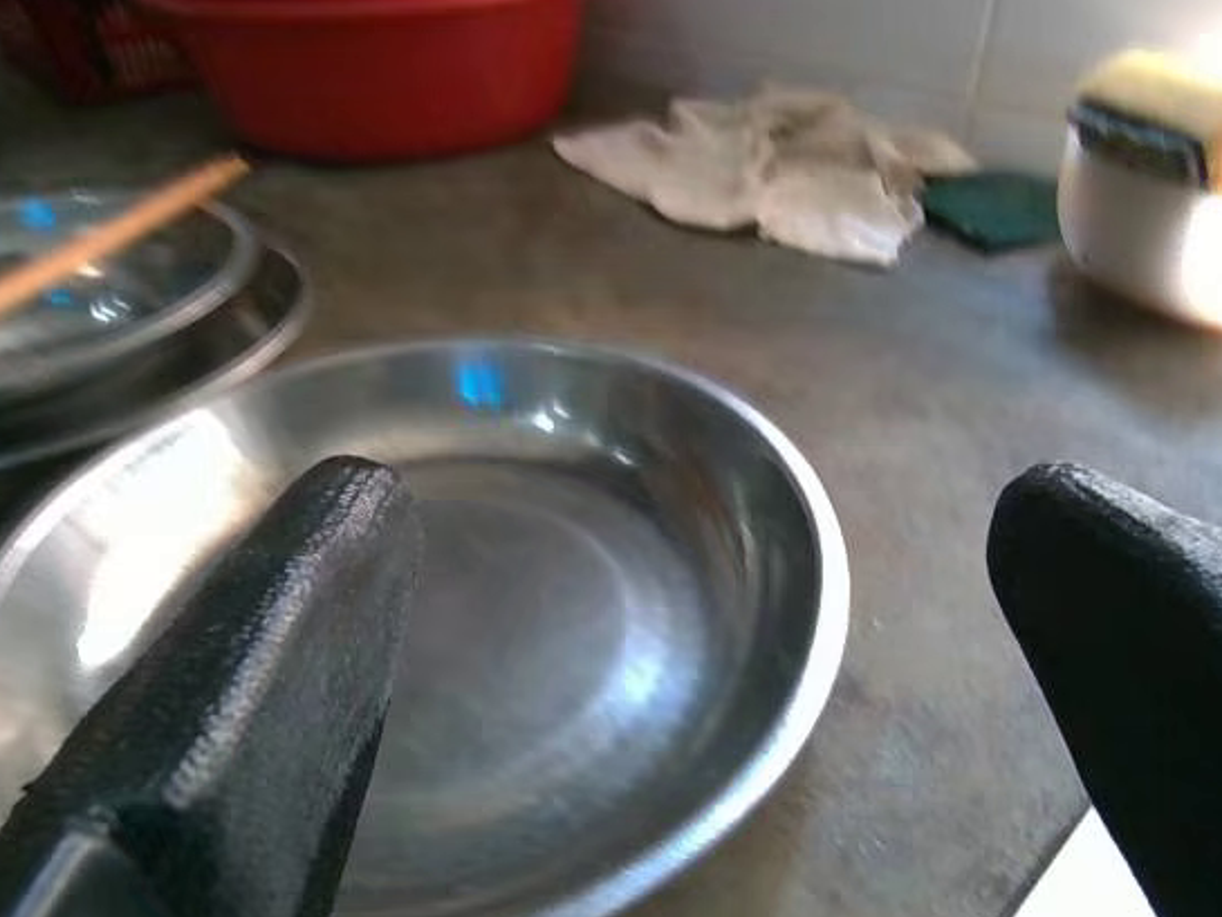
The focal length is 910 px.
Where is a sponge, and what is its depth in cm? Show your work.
Position in the image: (1151, 113)
Opposite edges: (1153, 173), (1190, 65)
Apparent span = √((1190 - 1153)² + (173 - 65)²) = 114 px
True span ≈ 3.9 cm
Distance = focal length × true span / apparent span = 910 × 3.9 / 114 = 31.1 cm
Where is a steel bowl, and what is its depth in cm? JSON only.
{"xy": [628, 635], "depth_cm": 21.7}
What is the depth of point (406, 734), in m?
0.193
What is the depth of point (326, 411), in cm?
26.0
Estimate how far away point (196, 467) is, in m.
0.238
